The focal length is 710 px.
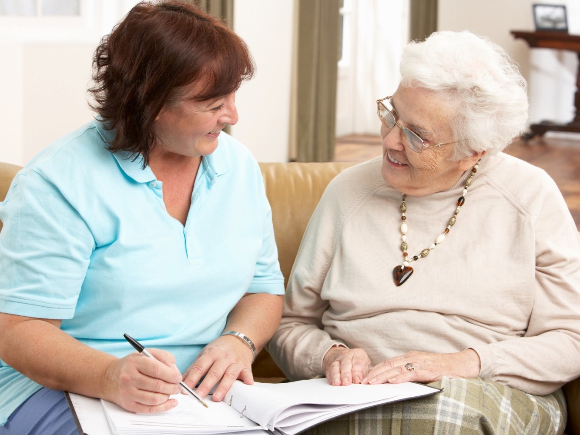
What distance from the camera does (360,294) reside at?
5.13ft

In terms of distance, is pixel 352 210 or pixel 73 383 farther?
pixel 352 210

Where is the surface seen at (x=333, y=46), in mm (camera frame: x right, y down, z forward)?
(338, -1338, 5532)

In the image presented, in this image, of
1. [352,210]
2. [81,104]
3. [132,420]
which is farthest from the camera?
[81,104]

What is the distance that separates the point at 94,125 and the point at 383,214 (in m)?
0.67

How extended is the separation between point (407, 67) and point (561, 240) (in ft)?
1.66

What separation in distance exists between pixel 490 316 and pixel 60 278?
0.89 m

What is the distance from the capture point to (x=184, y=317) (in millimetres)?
1396

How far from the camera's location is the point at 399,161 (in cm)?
155

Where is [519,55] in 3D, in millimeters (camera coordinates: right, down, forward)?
(2561, -1815, 7865)

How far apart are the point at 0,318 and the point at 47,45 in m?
2.45

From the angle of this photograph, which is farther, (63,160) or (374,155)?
(374,155)

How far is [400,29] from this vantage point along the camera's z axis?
7.67 meters

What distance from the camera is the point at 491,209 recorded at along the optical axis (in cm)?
158

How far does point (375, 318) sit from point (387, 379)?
8.3 inches

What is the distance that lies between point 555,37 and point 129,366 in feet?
22.4

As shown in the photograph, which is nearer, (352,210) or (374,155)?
(352,210)

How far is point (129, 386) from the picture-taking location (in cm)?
111

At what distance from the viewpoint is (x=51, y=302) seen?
4.01 feet

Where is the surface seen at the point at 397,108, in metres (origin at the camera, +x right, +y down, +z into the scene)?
(0.23, -0.24, 1.53)

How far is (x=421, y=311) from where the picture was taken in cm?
155

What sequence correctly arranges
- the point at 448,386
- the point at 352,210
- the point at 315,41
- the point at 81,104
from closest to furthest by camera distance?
the point at 448,386
the point at 352,210
the point at 81,104
the point at 315,41

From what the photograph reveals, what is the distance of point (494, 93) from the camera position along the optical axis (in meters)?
1.48
